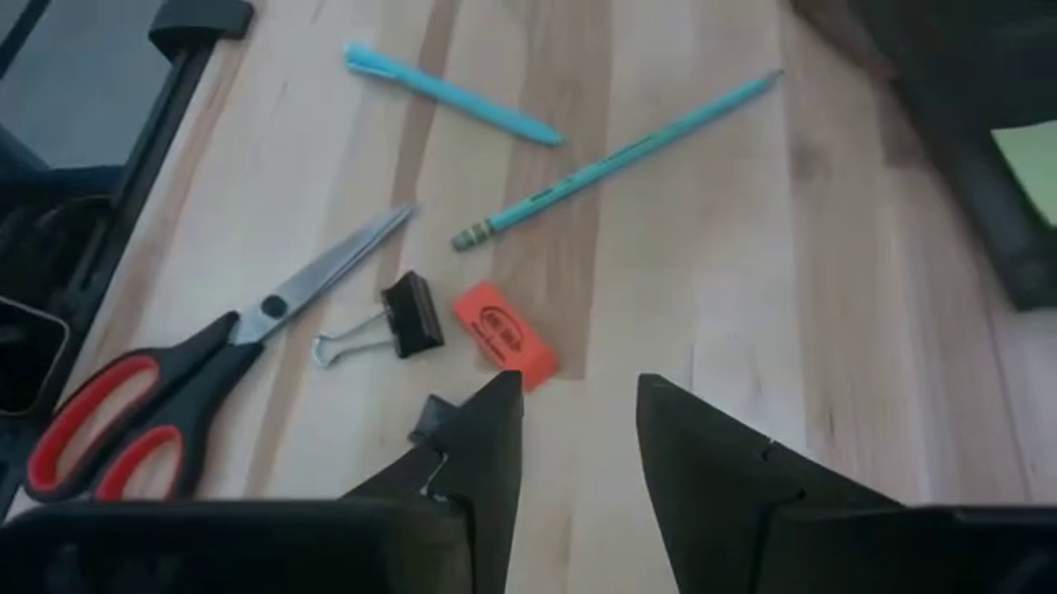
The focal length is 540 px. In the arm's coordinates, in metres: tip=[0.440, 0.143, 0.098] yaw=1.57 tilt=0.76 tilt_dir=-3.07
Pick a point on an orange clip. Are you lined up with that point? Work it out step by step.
Orange clip: at (502, 325)
Where the gripper would land if lowered vertically: (577, 456)
Offset right in the picture ~ -0.030 m
Offset up in the picture ~ 0.052 m
Picture right, in the arm's axes = (cos(yaw), sin(yaw)) = (cos(1.57), sin(1.57)) = (0.001, 1.000)
Picture up, in the arm's axes = (-sin(yaw), cos(yaw)) = (-1.000, 0.001)
Move = offset right * picture right + offset up * picture up = -0.030 * (0.001, 1.000) + 0.052 * (-1.000, 0.001) = (-0.052, -0.030) m
New position = tip + move = (0.440, 0.143) + (-0.052, -0.030) = (0.388, 0.113) m
Distance to move = sqrt((-0.052)**2 + (-0.030)**2) = 0.060 m
Lined up (within 0.02 m)? 0.060 >= 0.02, so no
